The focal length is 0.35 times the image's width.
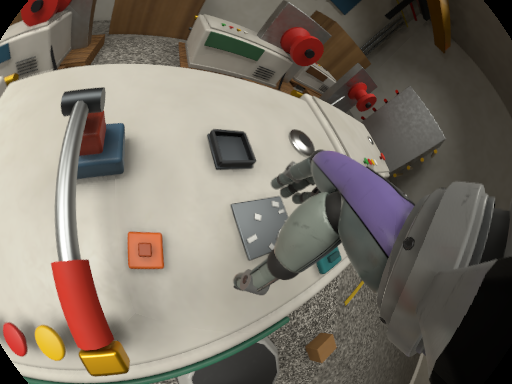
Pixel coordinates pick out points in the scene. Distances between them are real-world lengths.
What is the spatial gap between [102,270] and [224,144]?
0.363 meters

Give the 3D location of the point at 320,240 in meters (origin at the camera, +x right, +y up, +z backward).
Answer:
(0.030, -0.023, -0.078)

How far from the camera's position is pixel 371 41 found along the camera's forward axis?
3.193m

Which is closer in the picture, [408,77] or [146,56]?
[146,56]

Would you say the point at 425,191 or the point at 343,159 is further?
the point at 425,191

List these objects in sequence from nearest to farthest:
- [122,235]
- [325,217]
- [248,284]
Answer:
[325,217] → [248,284] → [122,235]

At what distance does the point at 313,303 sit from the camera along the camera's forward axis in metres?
1.267

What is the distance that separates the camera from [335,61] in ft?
9.775

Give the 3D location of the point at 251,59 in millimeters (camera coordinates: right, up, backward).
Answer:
(-51, 1501, -1648)

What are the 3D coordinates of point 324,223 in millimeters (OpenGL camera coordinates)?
(31, -14, -76)

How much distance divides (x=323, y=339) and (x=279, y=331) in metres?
0.425

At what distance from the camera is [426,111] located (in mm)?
2102

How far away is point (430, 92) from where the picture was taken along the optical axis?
272.8cm

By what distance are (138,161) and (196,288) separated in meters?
0.257

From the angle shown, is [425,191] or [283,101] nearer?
[283,101]

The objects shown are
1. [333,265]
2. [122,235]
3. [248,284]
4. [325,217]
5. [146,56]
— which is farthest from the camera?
[146,56]

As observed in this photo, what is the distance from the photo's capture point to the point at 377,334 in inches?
60.36

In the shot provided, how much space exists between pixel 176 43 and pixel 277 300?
307.2cm

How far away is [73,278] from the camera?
0.260ft

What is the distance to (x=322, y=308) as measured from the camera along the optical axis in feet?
4.228

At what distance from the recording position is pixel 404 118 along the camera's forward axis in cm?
253.6

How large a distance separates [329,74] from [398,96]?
1584 mm

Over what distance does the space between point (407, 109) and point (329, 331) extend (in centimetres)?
399.0
